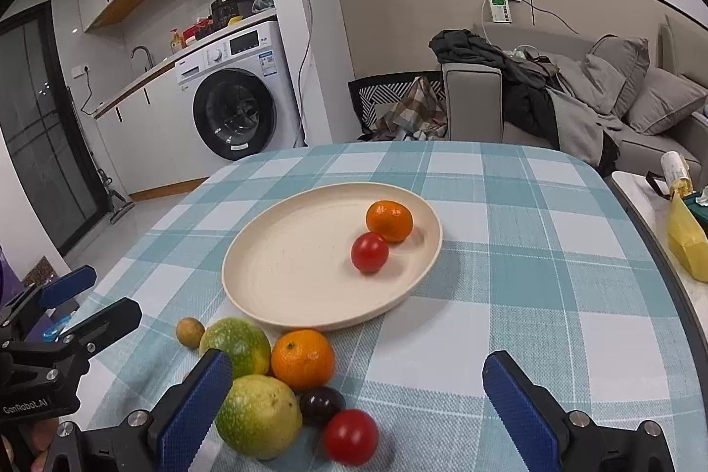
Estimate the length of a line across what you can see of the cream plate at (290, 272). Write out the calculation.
Actual size ≈ 19.5 cm
Edge pixels: (227, 295), (438, 218)
Size in the image = sqrt((438 - 227)^2 + (295 - 218)^2) = 225 px
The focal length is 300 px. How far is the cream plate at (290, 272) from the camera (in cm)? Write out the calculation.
Depth = focal length * actual size / size in the image = 300 * 19.5 / 225 = 26.0 cm
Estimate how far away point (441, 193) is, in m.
0.342
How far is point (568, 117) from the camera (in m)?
0.719
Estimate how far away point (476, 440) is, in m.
0.143
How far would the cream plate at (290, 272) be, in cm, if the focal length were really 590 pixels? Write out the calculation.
Depth = focal length * actual size / size in the image = 590 * 19.5 / 225 = 51.1 cm
